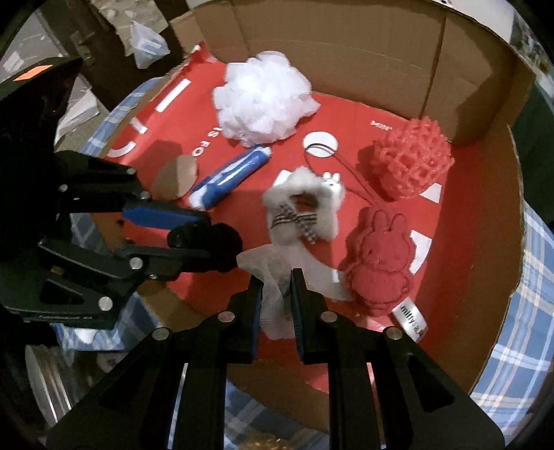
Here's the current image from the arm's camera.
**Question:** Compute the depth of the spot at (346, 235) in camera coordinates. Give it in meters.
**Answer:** roughly 0.15m

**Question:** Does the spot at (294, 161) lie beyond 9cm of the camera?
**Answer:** yes

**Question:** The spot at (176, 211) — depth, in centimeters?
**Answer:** roughly 13cm

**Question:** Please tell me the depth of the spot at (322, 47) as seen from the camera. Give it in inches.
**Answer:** roughly 6in

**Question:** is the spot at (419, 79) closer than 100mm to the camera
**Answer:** no

